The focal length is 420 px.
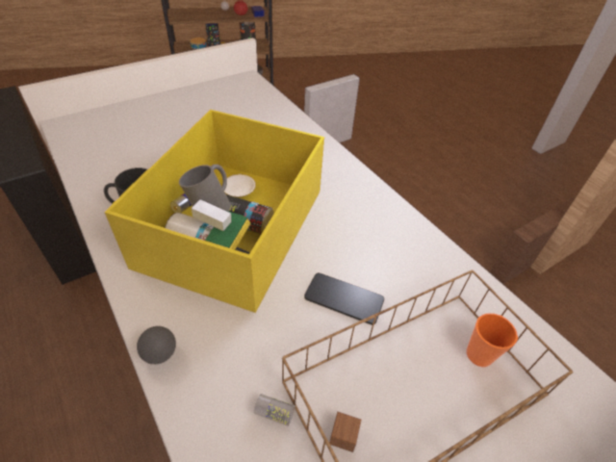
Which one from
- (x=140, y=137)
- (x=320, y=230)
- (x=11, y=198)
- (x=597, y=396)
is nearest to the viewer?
(x=597, y=396)

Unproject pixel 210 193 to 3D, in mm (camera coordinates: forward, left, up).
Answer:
(867, 200, 76)

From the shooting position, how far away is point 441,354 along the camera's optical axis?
802 millimetres

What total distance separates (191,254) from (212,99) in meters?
0.799

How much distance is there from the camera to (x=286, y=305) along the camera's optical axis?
0.863 m

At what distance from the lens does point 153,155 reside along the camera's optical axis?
3.900 feet

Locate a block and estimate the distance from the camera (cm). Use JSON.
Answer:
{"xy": [211, 215], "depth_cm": 83.9}

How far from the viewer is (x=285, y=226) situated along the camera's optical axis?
2.883 feet

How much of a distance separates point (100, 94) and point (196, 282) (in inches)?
32.93

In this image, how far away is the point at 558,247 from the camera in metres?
1.856

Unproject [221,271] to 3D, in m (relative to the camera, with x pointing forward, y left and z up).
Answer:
(0.786, 0.160, -0.076)

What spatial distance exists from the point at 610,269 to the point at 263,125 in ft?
6.279

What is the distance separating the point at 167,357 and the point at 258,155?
556 mm

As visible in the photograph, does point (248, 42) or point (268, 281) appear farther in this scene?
point (248, 42)

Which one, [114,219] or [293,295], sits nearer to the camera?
[114,219]

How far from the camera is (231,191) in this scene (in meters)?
1.088

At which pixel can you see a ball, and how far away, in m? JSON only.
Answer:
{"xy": [156, 345], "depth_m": 0.724}

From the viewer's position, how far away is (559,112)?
2480 millimetres

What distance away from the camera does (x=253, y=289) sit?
31.05 inches

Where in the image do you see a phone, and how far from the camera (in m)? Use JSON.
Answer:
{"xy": [344, 297], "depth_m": 0.873}
